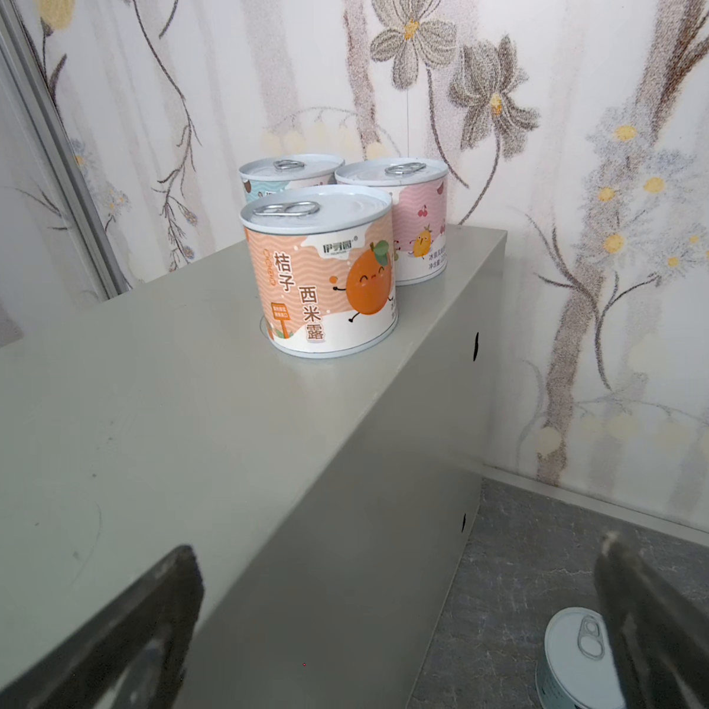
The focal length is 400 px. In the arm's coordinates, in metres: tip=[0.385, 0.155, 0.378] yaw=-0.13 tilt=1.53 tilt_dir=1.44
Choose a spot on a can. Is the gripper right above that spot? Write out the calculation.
Can: pixel (317, 232)
Spot straight below the gripper: (396, 617)
Error right in the picture ≈ -0.030 m
Error up in the picture ≈ 0.113 m
Picture right, in the arm's axes = (cos(yaw), sin(yaw)) = (cos(-0.13), sin(-0.13)) = (0.992, -0.130)
Picture up, in the arm's axes = (-sin(yaw), cos(yaw)) = (0.130, 0.992)
Move = error right · picture right + error up · picture up = -0.030 · (0.992, -0.130) + 0.113 · (0.130, 0.992) = (-0.015, 0.116) m
Target = tip + move = (0.385, 0.155) + (-0.015, 0.116) = (0.370, 0.271) m
Length of the move = √((-0.015)² + 0.116²) = 0.117 m
Lined up (within 0.02 m)? 0.117 ≥ 0.02, so no
